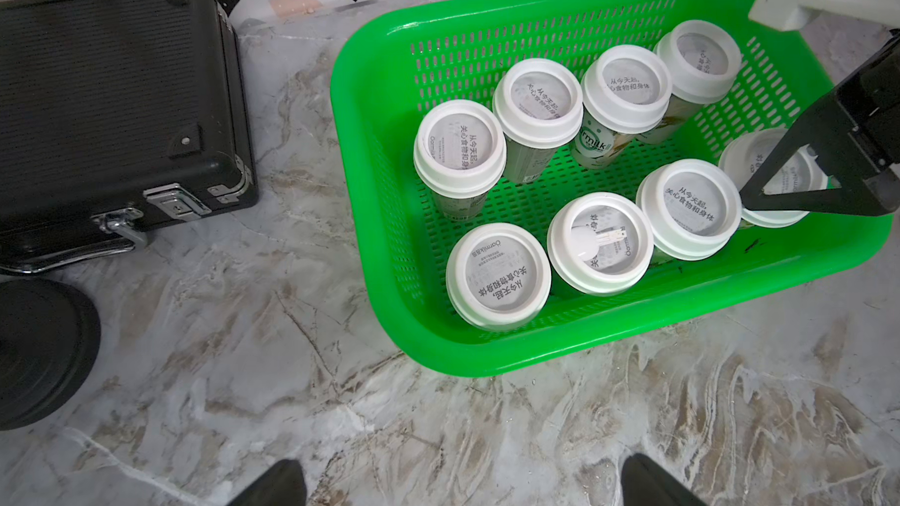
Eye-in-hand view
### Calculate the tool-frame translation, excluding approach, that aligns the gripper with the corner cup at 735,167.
Right: 8.1 in, up: 1.9 in.

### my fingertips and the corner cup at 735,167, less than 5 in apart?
No.

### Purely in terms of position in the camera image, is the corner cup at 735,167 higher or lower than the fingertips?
Higher.

